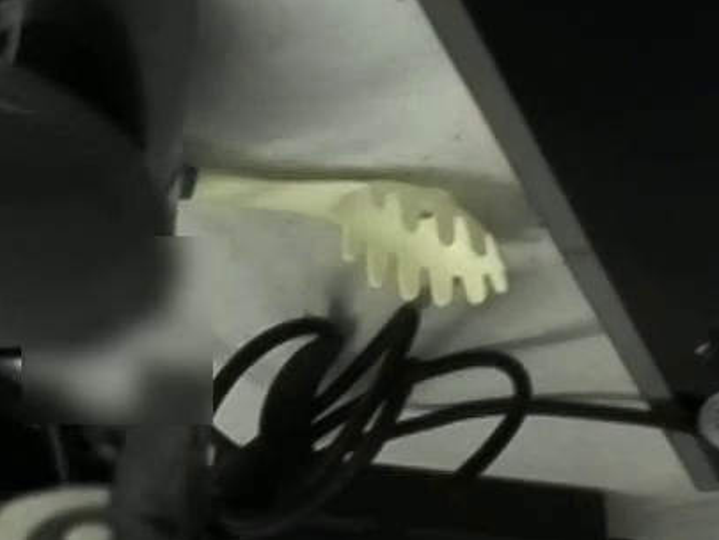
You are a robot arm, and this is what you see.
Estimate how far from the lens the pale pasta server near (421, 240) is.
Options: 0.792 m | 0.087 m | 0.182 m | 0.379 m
0.379 m
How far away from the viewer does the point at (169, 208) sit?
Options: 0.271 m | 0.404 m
0.271 m
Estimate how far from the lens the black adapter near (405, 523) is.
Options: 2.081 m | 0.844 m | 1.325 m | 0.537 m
0.537 m
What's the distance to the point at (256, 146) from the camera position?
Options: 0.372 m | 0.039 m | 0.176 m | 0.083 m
0.372 m
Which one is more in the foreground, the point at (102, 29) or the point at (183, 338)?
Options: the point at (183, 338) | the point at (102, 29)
the point at (102, 29)
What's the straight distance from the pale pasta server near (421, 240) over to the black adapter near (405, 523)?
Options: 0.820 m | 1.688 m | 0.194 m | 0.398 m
0.194 m
